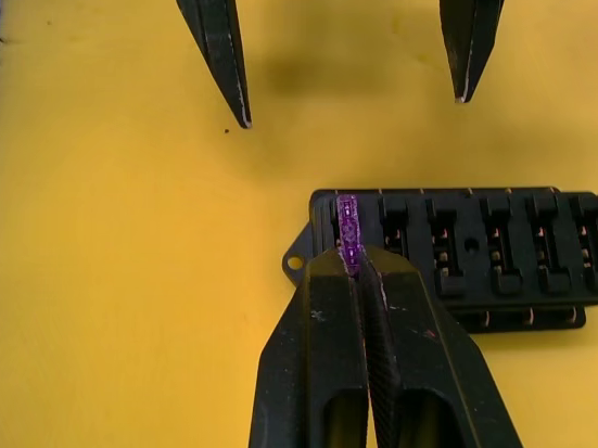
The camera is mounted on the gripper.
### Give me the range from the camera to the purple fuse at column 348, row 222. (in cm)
10.5 cm

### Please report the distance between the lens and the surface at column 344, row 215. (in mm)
107 mm

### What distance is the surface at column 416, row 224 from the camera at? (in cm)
12.8 cm

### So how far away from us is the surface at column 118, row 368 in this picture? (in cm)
14.1 cm

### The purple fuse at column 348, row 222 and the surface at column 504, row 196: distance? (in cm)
5.6 cm

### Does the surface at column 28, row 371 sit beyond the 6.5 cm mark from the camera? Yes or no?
Yes

